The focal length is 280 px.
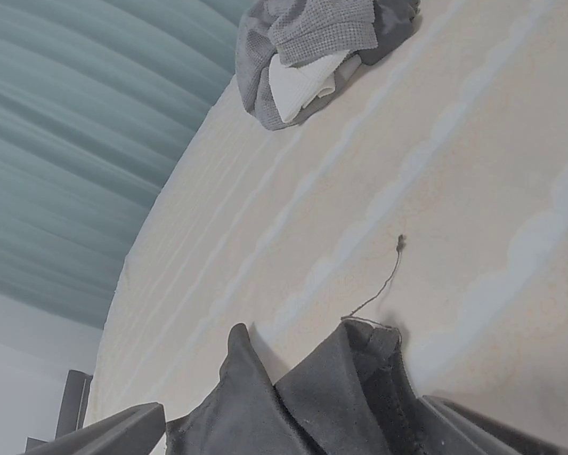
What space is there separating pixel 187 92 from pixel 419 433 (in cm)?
157.4

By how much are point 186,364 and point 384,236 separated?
0.231 m

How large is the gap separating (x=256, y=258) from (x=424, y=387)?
0.165 m

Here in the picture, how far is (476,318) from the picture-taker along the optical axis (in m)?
0.085

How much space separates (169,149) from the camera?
1.478 meters

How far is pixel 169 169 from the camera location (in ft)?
5.058

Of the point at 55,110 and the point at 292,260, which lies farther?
the point at 55,110

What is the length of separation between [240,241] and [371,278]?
0.530 ft

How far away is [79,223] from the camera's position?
61.14 inches

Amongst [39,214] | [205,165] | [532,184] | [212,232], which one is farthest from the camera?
[39,214]

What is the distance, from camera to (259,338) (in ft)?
0.585

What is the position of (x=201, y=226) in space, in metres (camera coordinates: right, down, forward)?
(-0.122, -0.003, 0.402)

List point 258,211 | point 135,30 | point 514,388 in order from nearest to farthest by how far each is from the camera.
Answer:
point 514,388, point 258,211, point 135,30

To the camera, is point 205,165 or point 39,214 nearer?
point 205,165

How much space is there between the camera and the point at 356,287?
5.39 inches

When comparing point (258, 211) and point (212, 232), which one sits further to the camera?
point (212, 232)

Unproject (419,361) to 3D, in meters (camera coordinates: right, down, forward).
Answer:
(0.054, 0.051, 0.094)

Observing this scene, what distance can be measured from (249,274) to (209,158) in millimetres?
424

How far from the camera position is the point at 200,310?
0.276m

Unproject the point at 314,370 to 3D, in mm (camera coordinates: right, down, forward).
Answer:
(15, 69, 123)

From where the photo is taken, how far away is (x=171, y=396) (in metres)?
0.248

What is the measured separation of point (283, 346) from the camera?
15.7 cm

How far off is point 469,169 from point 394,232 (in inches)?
1.86
